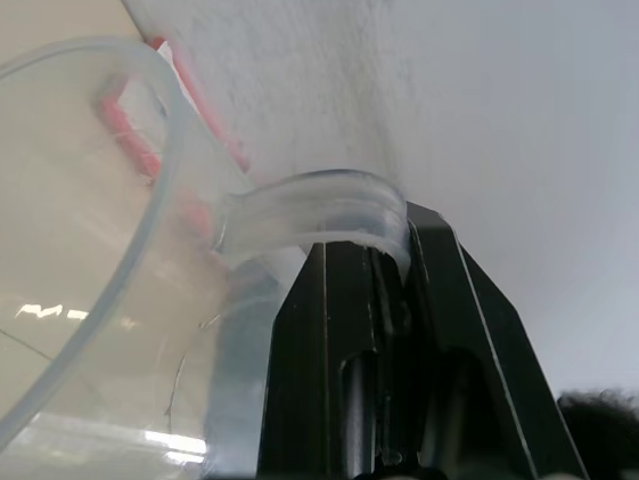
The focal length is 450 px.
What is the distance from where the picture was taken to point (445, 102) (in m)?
0.620

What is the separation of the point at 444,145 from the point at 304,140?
21.2cm

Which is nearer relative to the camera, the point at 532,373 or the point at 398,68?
the point at 532,373

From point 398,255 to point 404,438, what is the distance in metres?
0.028

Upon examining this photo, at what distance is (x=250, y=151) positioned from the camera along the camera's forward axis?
645 mm

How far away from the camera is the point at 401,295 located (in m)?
0.067

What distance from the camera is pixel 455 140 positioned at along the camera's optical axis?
2.170 ft

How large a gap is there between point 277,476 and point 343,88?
1.956ft

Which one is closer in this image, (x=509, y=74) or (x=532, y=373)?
(x=532, y=373)

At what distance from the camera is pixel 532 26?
0.537 metres

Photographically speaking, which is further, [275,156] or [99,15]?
[275,156]

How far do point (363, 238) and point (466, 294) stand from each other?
17 mm

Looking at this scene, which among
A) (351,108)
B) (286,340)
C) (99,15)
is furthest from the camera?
(351,108)

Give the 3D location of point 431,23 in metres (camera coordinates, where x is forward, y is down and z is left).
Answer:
(0.548, -0.270, -0.139)

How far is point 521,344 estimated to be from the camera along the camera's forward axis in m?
0.062

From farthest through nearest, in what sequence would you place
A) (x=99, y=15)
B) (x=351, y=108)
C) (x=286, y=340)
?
(x=351, y=108) > (x=99, y=15) > (x=286, y=340)

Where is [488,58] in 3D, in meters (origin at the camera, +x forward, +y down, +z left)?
(0.574, -0.238, -0.221)

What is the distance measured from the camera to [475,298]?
63mm

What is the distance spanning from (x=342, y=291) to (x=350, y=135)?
610mm

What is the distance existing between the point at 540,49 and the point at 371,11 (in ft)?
0.725

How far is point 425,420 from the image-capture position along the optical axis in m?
0.065

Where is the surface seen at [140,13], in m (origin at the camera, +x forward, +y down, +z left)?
(0.514, -0.261, 0.206)

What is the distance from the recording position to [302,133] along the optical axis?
0.640 m
